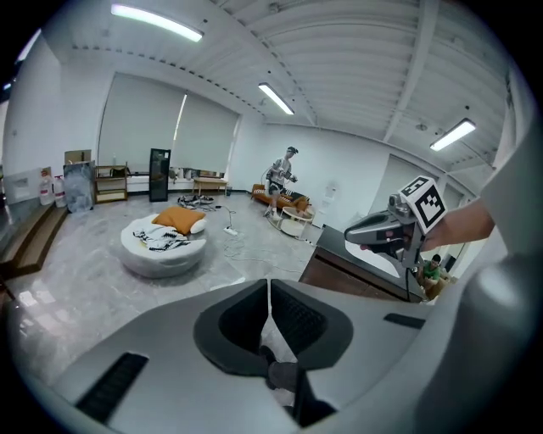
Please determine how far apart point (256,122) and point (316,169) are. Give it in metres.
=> 2.62 m
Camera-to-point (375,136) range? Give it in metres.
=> 2.36 m
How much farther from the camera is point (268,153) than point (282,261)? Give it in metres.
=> 2.45 m
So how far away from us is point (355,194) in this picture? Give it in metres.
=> 3.01 m
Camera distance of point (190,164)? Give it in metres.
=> 3.01 m
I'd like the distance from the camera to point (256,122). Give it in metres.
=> 3.78 m
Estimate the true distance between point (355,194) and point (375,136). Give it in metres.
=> 1.66 m
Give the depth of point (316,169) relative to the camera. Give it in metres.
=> 3.45 m
